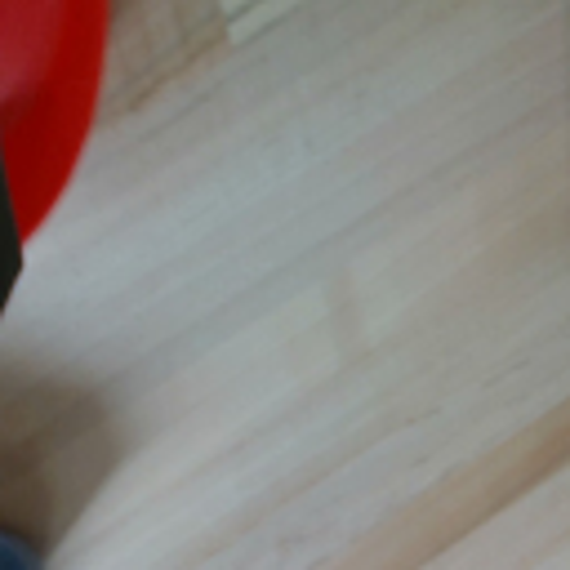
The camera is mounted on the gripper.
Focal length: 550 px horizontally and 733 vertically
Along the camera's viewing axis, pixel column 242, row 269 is 206mm out.
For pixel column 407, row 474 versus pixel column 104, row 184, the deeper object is pixel column 407, row 474.
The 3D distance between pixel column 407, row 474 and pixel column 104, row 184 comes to 165mm.
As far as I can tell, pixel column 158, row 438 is 218mm from the camera.
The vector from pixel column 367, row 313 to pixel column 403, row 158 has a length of 49mm.
